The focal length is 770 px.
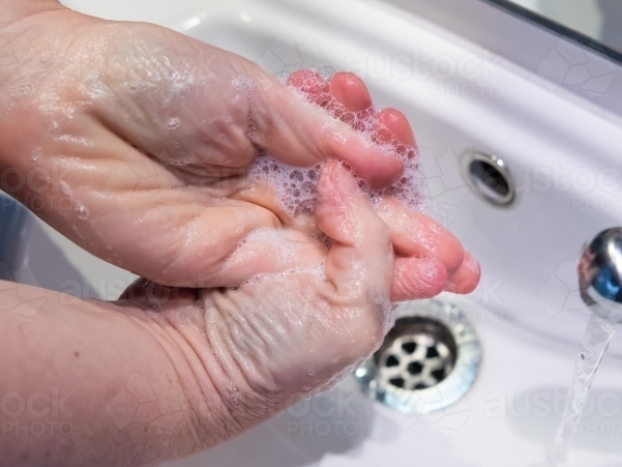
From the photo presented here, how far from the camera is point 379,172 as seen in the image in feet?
1.24

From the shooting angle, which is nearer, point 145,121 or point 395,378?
point 145,121

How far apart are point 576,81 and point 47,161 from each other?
29 centimetres

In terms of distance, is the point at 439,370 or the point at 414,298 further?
the point at 439,370

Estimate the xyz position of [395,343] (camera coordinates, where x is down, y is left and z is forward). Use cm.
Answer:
(7, -6, 50)

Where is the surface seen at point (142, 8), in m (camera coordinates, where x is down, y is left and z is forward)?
(-0.15, 0.11, 0.50)

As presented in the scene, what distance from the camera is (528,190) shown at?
44cm

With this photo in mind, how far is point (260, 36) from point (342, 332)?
24cm

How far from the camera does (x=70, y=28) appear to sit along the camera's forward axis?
39cm

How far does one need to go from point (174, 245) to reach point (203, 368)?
0.06 metres

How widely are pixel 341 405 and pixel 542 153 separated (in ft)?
0.64

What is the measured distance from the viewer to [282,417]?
464 millimetres

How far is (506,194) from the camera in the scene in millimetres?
455

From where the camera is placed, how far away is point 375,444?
1.51 ft

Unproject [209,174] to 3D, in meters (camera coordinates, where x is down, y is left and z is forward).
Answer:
(-0.03, 0.05, 0.40)

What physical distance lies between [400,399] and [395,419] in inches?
0.5

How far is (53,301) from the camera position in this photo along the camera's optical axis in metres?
0.35

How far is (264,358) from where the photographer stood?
36 centimetres

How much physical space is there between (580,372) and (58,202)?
0.27 metres

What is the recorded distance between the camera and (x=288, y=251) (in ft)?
1.27

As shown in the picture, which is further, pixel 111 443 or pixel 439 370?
pixel 439 370
